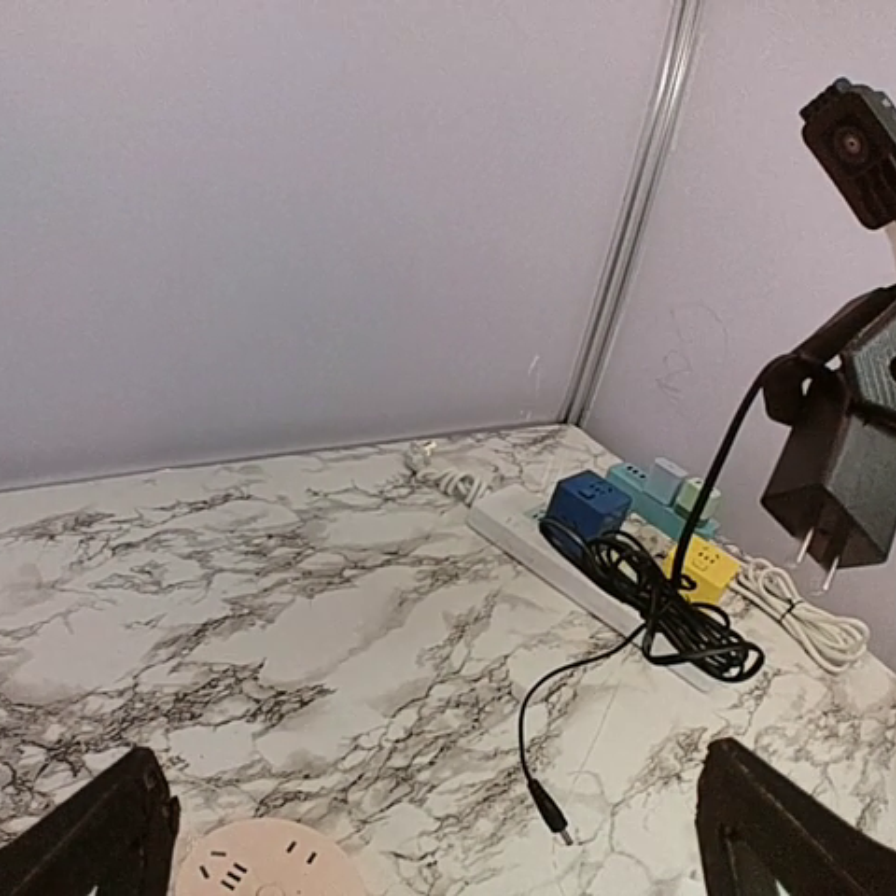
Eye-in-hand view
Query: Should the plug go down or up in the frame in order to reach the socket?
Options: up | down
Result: down
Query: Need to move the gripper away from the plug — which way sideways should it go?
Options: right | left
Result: left
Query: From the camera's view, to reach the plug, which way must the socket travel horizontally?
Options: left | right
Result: right
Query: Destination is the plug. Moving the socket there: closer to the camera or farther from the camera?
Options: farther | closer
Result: closer
